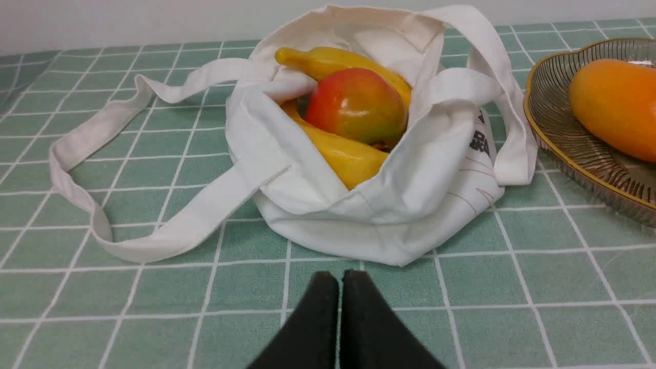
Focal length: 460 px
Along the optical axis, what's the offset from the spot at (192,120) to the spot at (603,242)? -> Around -12.9 cm
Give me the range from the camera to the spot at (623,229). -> Around 30.5 cm
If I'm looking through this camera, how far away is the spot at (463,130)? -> Around 28.8 cm
